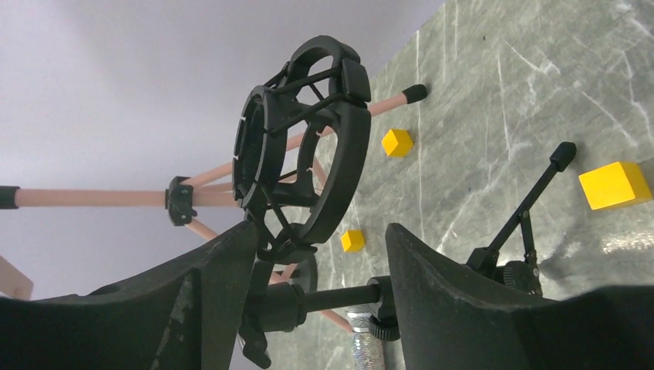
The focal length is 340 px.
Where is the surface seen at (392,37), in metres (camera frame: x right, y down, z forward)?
(0.078, -0.191, 0.436)

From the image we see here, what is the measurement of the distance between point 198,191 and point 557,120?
38.0 centimetres

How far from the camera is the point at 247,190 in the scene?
0.152 meters

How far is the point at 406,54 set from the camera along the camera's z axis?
438 millimetres

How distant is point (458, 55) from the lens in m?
0.359

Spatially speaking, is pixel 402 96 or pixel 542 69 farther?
pixel 402 96

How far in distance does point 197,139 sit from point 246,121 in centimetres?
55.5

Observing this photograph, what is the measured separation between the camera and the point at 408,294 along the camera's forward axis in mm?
100

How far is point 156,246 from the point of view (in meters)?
0.936

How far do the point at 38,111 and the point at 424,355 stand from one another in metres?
0.678

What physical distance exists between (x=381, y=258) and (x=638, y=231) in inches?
11.61

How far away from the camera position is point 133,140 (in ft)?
2.117

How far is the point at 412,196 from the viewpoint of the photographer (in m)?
0.419

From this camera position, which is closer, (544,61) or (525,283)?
(525,283)

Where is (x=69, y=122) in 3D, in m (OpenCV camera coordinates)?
(-0.446, -0.103, 0.561)

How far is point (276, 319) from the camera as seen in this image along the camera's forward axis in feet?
0.537

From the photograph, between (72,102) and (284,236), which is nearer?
(284,236)
